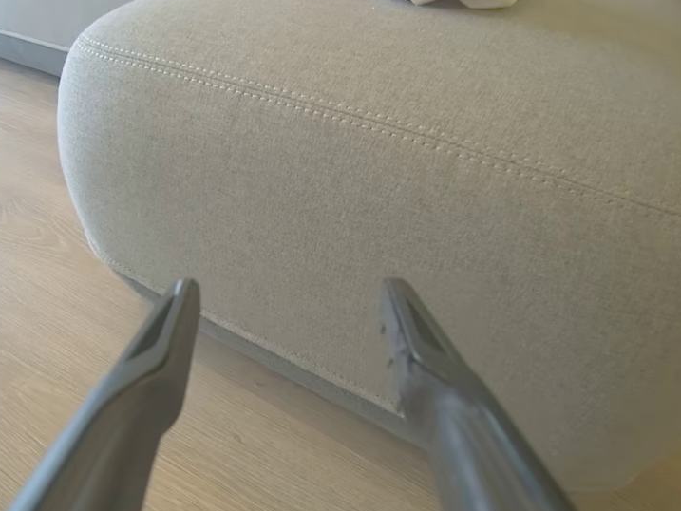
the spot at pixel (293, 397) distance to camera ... 0.516 m.
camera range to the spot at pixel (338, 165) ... 0.291 m.
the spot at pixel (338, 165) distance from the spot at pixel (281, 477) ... 0.317 m.
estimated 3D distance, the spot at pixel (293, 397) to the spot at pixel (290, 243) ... 0.248 m.
